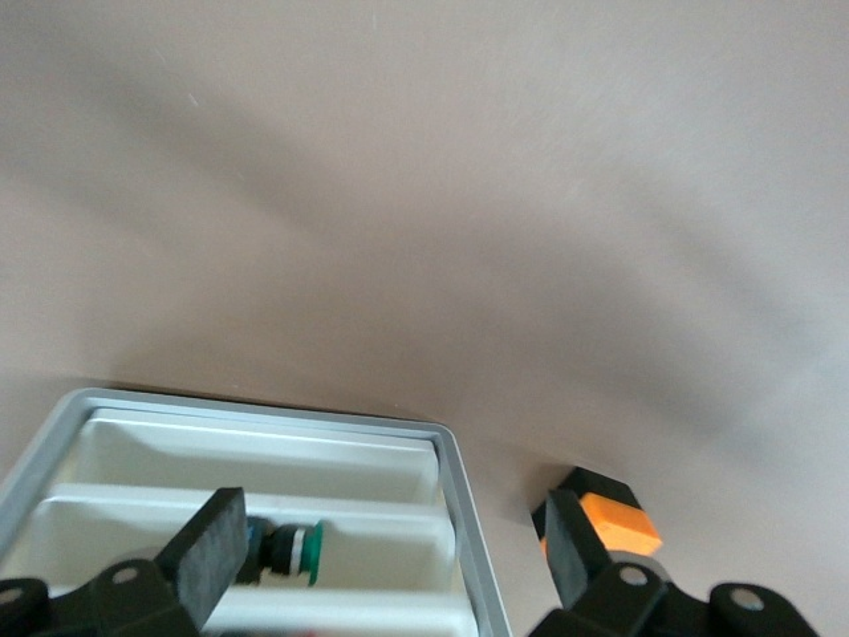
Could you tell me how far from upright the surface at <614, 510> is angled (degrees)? 1
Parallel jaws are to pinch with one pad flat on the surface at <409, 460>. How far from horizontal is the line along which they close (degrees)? 83
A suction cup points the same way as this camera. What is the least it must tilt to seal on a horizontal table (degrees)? 31
